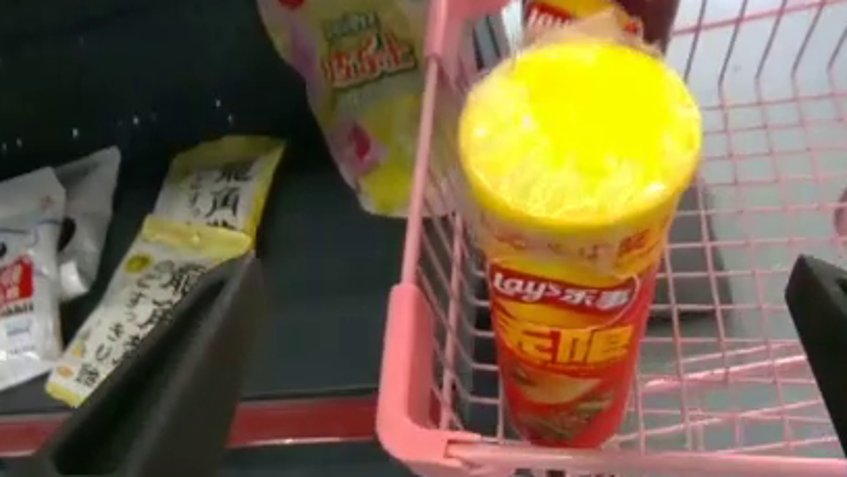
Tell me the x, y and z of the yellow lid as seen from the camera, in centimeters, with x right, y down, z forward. (3.0, -4.7, 18.4)
